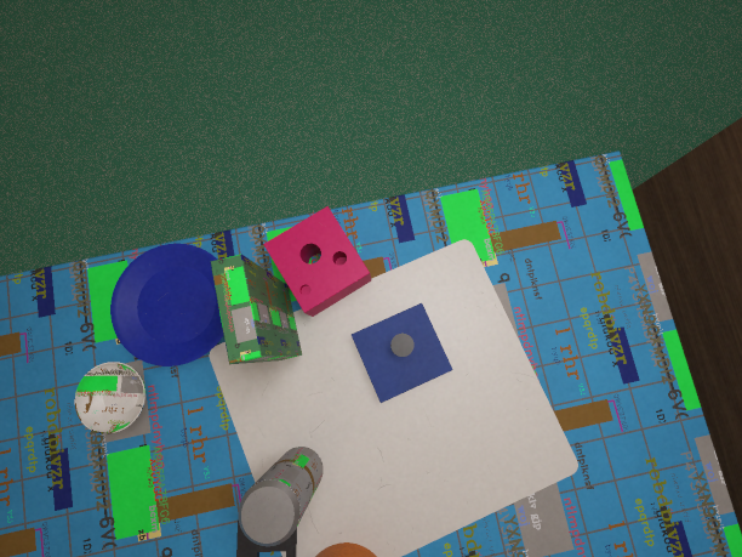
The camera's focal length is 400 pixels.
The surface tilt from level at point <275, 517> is 0 deg.
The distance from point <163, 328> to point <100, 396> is 4 inches.
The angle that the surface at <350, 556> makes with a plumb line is 0 deg.
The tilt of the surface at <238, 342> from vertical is 90 deg.
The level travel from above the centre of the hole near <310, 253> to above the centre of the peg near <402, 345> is 6 inches.
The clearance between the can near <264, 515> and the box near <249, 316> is 4 inches.
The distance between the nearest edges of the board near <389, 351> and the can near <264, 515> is 4 inches.
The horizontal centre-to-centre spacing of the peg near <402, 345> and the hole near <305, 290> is 5 inches.
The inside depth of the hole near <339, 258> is 1 inch.
